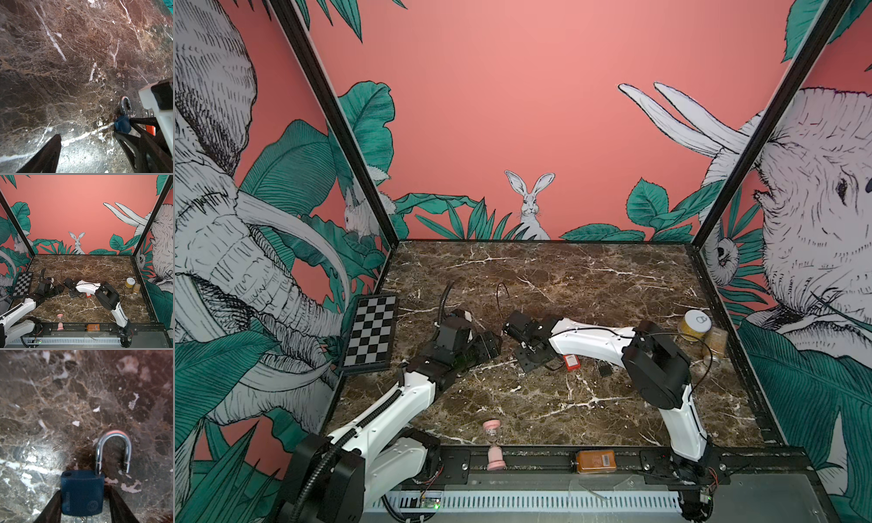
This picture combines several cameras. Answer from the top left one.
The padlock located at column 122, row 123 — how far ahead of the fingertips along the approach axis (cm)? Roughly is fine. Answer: Roughly 8 centimetres.
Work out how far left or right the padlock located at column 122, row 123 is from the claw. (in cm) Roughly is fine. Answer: Maybe 5 centimetres to the right.
